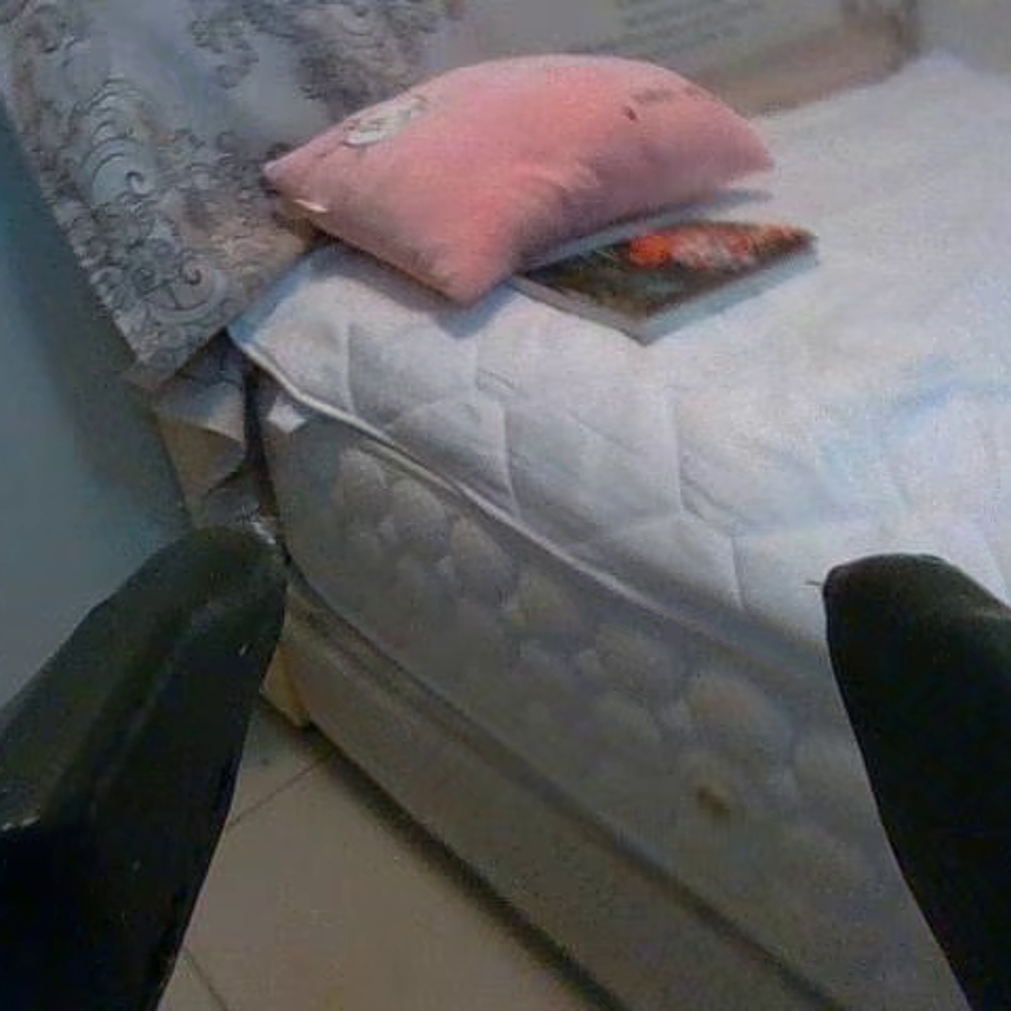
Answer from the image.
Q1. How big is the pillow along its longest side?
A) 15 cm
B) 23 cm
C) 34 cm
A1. C

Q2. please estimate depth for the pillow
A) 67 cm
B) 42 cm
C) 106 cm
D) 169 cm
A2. A

